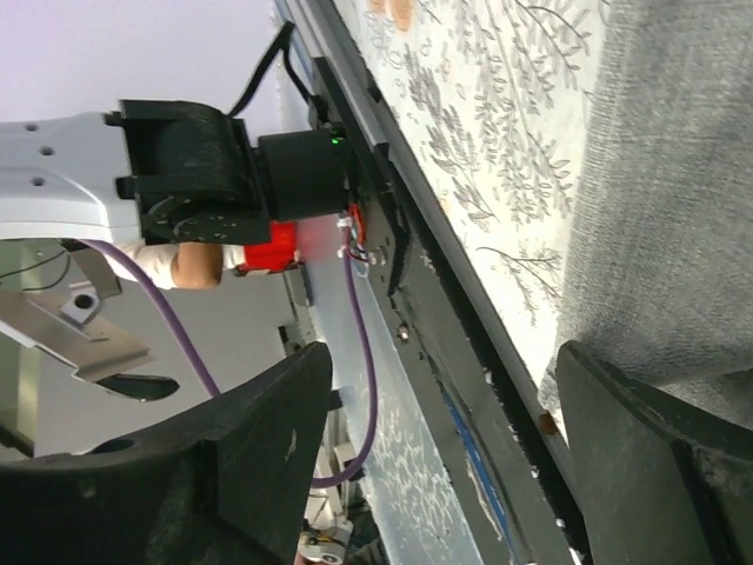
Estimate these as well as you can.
Give me the side offset to the cloth located at (751, 293), measured from the fingertips. Give it in cm. Number only. Use signs: + is right. 6.4
